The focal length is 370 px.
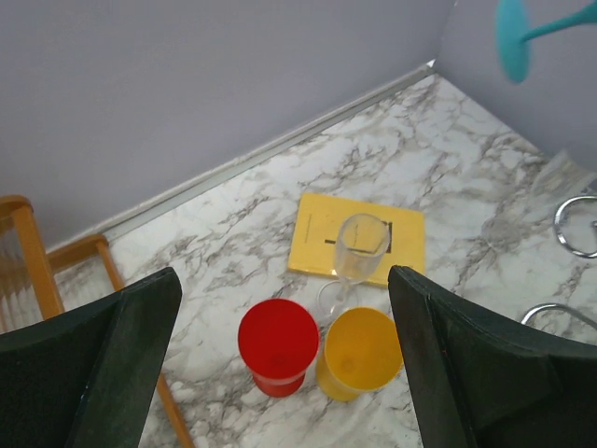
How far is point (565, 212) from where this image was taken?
67.1 centimetres

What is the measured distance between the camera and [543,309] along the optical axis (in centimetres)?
57.4

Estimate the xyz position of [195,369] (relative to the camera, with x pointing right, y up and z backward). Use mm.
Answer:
(-149, -195, -507)

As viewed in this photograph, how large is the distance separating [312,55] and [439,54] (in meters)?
0.416

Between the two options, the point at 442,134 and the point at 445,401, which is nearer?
the point at 445,401

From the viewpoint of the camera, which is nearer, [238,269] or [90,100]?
[90,100]

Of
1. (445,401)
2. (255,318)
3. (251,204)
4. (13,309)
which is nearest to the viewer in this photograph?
(445,401)

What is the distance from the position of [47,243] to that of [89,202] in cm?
9.4

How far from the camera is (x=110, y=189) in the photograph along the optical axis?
579 millimetres

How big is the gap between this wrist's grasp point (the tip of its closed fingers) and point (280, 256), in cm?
45.4

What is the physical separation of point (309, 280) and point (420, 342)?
47.1 centimetres

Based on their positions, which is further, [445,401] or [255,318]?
[255,318]

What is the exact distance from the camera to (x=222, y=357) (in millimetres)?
518

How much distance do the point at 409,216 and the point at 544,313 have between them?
0.258 m

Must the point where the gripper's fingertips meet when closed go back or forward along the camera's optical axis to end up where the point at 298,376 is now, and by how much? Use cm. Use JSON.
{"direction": "forward", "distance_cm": 21.5}

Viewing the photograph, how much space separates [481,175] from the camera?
70.5 cm

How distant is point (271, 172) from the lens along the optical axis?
68.8 centimetres

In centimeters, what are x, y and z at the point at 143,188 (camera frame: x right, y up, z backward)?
(-27.0, 6.9, -61.9)

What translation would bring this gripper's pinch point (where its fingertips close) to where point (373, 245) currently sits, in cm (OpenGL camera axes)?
(8.8, 0.0, -26.3)

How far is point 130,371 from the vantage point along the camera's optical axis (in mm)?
104

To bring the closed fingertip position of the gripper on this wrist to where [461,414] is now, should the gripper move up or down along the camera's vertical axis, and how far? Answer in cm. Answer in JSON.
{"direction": "down", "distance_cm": 2.5}

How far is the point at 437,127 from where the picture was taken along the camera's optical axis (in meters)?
0.767

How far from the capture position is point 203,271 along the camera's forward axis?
0.582 metres

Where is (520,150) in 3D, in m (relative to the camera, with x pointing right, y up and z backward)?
(0.450, 0.160, -0.744)

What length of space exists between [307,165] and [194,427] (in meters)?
0.467

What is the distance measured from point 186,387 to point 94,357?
462mm

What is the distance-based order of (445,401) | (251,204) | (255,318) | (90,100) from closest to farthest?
1. (445,401)
2. (255,318)
3. (90,100)
4. (251,204)
